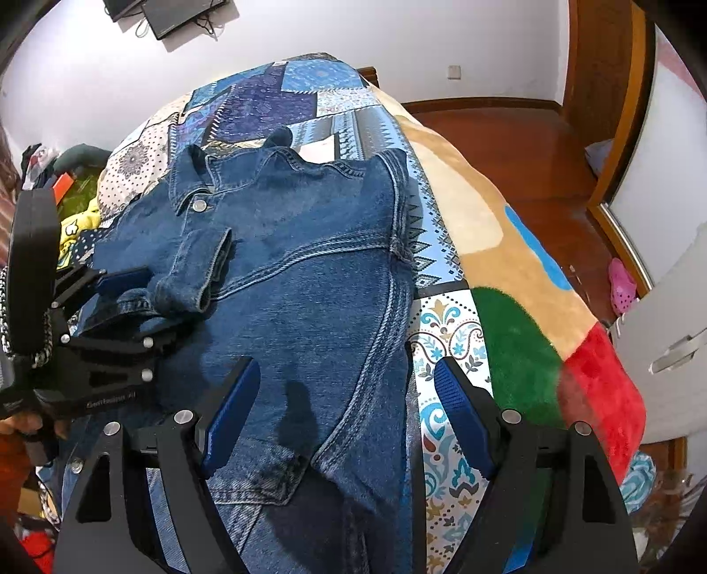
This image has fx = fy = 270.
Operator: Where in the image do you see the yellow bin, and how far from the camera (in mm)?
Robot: Yellow bin not visible.
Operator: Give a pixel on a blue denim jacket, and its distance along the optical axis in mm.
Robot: <309, 283>, 154 millimeters
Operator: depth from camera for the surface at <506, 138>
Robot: 1106 millimeters.
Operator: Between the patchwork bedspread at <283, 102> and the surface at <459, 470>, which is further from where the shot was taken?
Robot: The patchwork bedspread at <283, 102>.
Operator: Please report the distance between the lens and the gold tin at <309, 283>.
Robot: Not visible.
